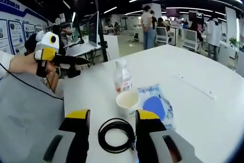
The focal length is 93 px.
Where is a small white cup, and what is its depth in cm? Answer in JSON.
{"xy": [127, 99], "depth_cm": 27.8}
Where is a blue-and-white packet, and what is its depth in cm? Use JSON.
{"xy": [155, 104], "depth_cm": 29.7}
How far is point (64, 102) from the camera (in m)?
0.390
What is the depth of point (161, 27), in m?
2.318
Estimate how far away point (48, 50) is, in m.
0.156
